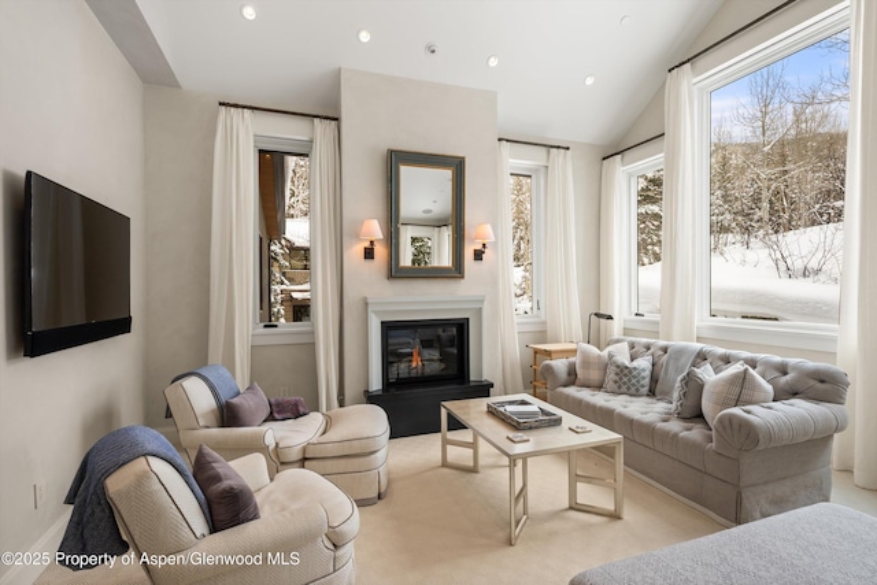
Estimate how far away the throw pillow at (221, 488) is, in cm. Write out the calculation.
Edge pixels: (201, 445), (231, 528)
True size ≈ 32.8 cm
Size in pixels = √((231 − 201)² + (528 − 445)²) = 88 px
Focal length ≈ 430 px
Distance from the camera = focal length × true size ÷ size in pixels = 430 × 32.8 ÷ 88 = 160.3 cm
